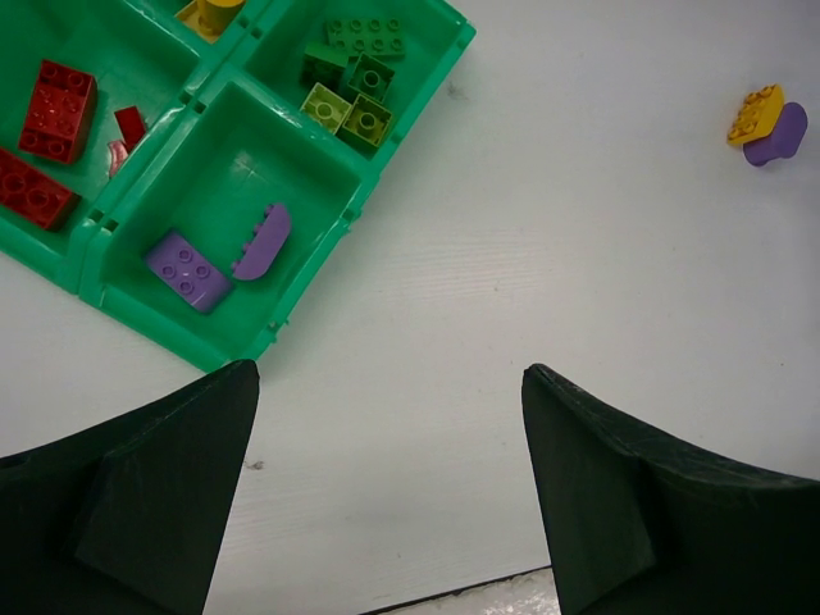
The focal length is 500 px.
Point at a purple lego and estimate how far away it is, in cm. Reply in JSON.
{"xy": [172, 259], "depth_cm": 35.5}
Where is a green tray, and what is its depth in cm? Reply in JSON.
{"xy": [228, 147], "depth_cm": 37.6}
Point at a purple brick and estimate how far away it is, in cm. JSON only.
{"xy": [782, 144], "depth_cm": 50.6}
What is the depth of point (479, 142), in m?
0.448
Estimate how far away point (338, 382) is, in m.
0.412
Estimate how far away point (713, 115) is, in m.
0.522
